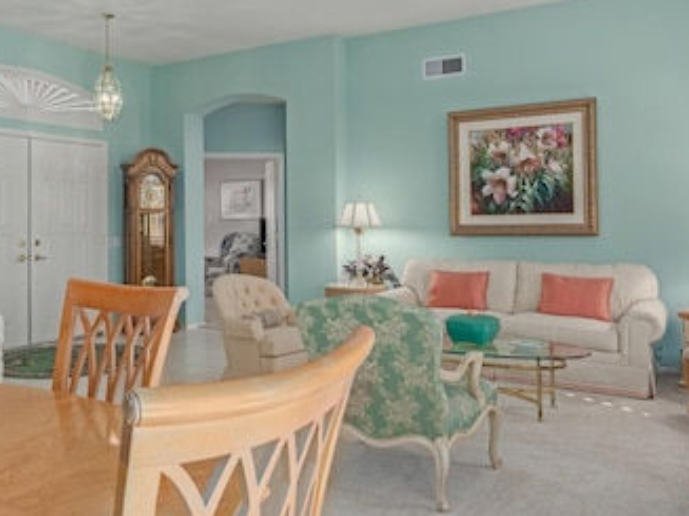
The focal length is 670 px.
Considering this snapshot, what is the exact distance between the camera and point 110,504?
1064 millimetres

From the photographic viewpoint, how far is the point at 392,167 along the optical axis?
6.57 meters

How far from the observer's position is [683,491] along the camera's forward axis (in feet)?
10.6

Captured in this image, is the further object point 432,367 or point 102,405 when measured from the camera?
point 432,367

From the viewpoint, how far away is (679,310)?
530 centimetres

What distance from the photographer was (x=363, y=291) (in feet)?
19.8

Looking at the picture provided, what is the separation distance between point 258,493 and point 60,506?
47 centimetres

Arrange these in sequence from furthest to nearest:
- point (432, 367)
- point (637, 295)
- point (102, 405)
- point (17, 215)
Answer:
point (17, 215), point (637, 295), point (432, 367), point (102, 405)

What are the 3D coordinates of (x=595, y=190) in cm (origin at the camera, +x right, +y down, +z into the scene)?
(202, -57, 573)

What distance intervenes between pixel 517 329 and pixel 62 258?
4.46 m

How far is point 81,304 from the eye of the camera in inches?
78.1

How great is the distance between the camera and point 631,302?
5291mm

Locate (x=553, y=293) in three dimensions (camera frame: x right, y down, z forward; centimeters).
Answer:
(160, 26, 549)

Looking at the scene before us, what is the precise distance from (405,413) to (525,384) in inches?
104

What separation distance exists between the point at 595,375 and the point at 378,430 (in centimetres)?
250

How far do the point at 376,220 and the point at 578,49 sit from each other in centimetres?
223

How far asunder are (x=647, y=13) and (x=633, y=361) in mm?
2708

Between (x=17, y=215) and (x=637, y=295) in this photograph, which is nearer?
(x=637, y=295)

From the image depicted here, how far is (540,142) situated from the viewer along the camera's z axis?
5903mm

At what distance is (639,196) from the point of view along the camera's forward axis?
5.59m

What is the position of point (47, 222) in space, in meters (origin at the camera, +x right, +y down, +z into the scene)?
(-3.01, -0.36, 6.54)

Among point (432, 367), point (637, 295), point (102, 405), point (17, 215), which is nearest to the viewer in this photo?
point (102, 405)

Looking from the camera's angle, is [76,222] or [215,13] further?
[76,222]
